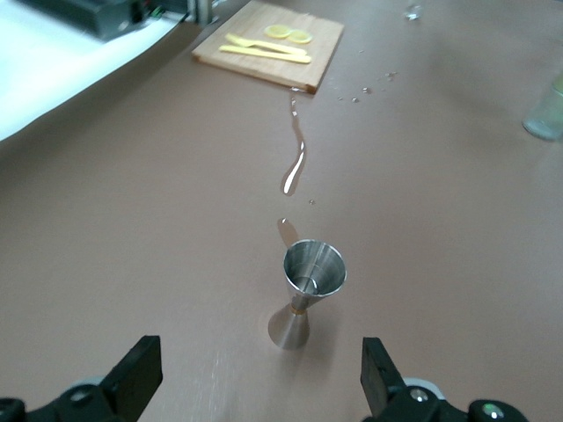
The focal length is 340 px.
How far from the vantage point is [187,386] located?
0.288 metres

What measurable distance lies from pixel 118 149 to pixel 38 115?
0.134m

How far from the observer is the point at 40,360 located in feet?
0.928

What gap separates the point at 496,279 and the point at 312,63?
1.614ft

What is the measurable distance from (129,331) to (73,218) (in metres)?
0.154

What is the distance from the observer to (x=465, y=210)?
1.597ft

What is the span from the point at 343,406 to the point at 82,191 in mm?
367

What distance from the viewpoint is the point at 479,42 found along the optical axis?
939 mm

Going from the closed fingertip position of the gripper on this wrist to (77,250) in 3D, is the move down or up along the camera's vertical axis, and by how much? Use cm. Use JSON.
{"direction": "up", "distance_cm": 2.5}

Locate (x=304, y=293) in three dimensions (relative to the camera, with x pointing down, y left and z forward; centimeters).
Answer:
(5.5, -1.4, 24.0)

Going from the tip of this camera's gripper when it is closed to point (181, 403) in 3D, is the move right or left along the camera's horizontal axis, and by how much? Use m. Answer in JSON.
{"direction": "left", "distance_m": 0.075}

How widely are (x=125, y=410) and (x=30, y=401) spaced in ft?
0.726

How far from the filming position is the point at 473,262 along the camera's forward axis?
16.81 inches

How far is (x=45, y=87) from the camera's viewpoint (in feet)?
1.699

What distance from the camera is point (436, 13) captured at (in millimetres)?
1043

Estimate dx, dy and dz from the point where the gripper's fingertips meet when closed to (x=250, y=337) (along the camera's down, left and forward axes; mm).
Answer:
(54, 22, 160)

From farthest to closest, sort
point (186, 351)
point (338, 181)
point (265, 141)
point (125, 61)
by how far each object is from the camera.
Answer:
1. point (125, 61)
2. point (265, 141)
3. point (338, 181)
4. point (186, 351)

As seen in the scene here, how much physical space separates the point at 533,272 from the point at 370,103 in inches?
14.98

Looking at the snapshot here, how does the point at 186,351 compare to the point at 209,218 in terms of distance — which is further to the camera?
the point at 209,218

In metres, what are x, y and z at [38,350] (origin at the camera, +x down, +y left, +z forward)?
(0.116, 0.210, 0.288)

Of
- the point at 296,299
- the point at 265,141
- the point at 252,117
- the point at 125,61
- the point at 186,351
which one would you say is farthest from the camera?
the point at 125,61

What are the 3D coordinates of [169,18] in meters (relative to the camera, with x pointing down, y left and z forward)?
(-0.425, 0.249, 0.731)

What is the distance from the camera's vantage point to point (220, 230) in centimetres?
39.8

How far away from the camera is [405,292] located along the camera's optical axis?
15.10 inches

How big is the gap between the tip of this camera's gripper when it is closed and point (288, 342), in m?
0.173

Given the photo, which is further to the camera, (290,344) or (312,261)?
(290,344)

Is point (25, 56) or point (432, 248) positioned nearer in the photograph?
point (432, 248)
